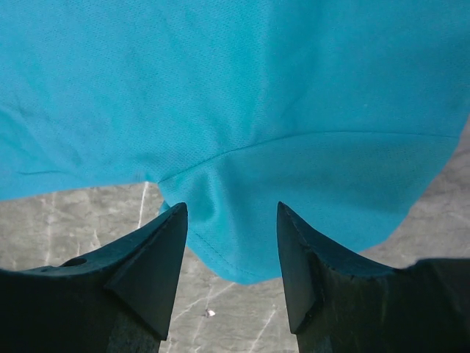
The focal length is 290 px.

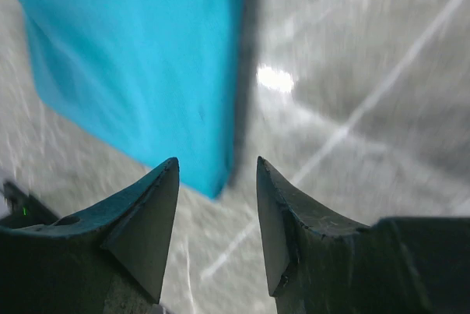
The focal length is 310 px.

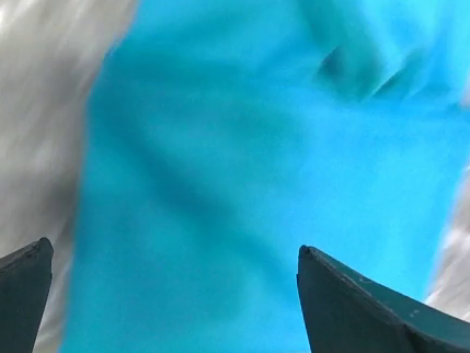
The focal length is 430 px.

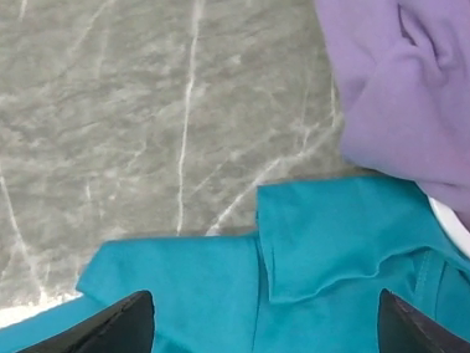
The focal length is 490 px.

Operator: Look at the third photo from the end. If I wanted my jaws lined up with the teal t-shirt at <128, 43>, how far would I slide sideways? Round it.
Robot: It's 7cm left.
